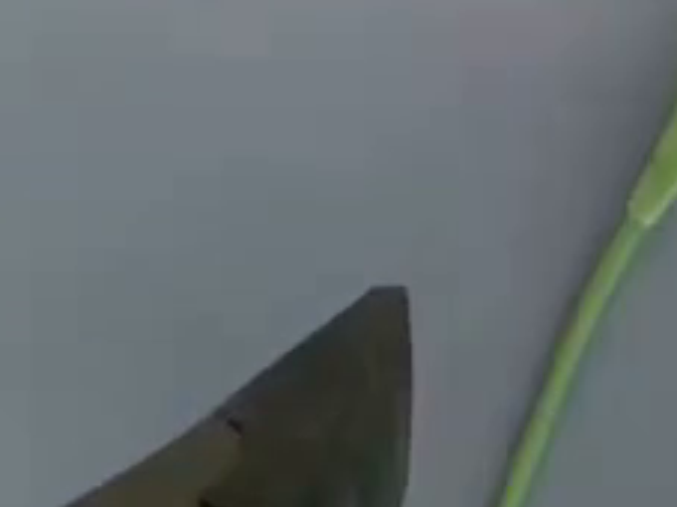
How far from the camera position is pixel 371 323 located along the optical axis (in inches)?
3.78

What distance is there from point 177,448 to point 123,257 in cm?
9.9

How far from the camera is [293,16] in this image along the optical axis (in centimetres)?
15.3

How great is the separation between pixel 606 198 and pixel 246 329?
65mm

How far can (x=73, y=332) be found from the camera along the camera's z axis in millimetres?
173

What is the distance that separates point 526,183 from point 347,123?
3.1 cm

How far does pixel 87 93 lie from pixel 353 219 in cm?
4.7

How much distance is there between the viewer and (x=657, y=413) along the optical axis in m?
0.168

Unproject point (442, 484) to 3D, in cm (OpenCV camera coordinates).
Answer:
(1.9, 4.1, 17.6)

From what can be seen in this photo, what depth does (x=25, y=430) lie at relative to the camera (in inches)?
7.05

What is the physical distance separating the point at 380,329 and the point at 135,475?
31 mm

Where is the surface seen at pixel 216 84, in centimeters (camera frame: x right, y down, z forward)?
(-1.9, -2.7, 15.7)

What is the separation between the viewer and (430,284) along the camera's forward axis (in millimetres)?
165

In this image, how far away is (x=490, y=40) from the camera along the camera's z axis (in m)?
0.151

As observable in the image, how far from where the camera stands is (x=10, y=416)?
17.8 cm

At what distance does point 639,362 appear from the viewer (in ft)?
0.543

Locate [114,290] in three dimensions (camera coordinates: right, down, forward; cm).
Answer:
(-3.6, 0.6, 17.0)
